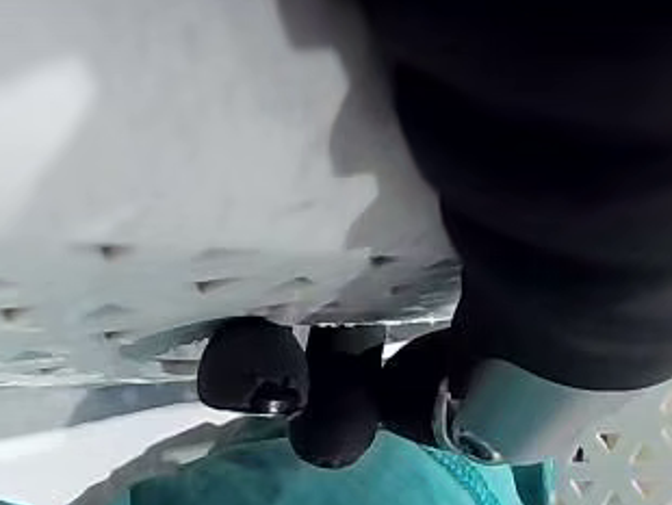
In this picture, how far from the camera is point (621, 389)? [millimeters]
Roughly 83 millimeters from the viewpoint.
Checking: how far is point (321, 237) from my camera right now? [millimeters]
Maybe 76 millimeters.
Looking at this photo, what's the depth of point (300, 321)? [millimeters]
Approximately 118 millimeters.
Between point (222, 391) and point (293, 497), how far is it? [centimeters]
About 6.0 centimeters apart.
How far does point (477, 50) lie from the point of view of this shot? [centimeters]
The depth is 5.5 centimeters.
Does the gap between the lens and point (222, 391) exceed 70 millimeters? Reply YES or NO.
YES
